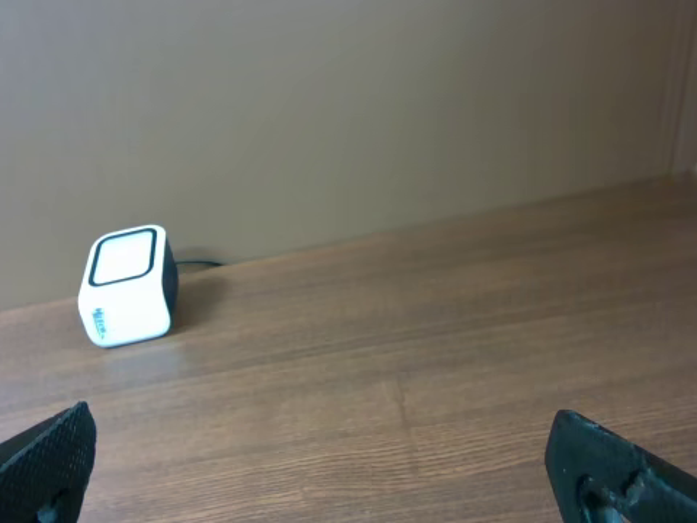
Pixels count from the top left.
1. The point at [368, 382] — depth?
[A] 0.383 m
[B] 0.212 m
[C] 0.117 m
A
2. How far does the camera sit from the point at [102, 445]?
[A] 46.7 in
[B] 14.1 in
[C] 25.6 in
B
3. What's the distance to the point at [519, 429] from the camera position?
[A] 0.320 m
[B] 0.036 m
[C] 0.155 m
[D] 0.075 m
A
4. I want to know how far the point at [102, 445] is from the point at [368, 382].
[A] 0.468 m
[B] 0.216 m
B
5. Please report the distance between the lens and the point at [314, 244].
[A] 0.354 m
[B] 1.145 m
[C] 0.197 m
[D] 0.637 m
D
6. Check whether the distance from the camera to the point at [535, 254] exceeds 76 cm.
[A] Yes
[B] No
B
